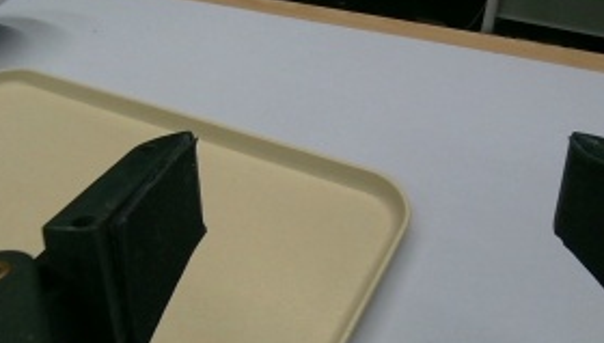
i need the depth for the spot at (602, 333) About 20.5 cm.
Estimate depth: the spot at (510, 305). About 21.9 cm.
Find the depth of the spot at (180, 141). About 9.2 cm.
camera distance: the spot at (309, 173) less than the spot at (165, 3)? Yes.
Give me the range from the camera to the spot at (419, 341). About 20.9 cm.
